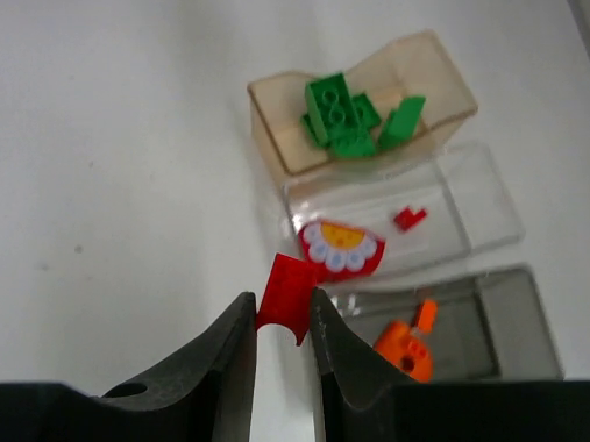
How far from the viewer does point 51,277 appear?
13.23 inches

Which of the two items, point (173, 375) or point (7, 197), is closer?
point (173, 375)

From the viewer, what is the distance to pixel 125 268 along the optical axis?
0.345 m

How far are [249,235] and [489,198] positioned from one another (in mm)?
211

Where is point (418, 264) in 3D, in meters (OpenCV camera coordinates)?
(0.100, 0.036, 0.371)

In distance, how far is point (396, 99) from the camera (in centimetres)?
42.2

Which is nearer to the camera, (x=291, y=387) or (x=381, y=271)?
(x=291, y=387)

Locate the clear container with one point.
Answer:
[463, 222]

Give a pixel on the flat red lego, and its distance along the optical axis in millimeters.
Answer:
(288, 286), 137 millimeters

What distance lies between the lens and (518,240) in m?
0.389

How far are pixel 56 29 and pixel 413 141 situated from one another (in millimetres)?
323

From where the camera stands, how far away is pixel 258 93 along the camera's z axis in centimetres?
34.7

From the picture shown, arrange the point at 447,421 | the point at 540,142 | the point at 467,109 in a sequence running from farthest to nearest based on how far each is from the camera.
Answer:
the point at 540,142, the point at 467,109, the point at 447,421

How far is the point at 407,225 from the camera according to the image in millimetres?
365

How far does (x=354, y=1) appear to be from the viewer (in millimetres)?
459

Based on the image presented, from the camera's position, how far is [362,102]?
15.91 inches

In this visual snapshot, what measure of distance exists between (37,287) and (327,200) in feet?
0.751

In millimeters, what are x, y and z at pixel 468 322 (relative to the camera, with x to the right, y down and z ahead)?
(137, 80, 357)

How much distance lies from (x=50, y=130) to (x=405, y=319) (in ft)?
1.054
